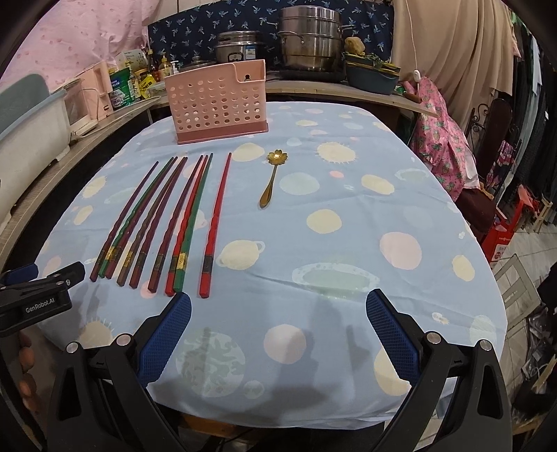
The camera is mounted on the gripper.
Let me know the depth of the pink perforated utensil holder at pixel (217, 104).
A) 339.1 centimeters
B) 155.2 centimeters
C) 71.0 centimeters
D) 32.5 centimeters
D
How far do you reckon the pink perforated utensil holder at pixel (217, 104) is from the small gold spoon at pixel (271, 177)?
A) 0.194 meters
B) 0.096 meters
A
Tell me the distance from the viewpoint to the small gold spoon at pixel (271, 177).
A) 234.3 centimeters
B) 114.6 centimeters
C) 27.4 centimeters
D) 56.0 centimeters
C
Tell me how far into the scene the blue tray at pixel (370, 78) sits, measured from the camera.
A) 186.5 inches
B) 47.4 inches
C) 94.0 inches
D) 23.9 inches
D
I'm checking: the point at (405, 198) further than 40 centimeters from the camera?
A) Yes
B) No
B
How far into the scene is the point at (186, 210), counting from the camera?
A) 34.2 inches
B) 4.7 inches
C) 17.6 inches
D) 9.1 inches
D
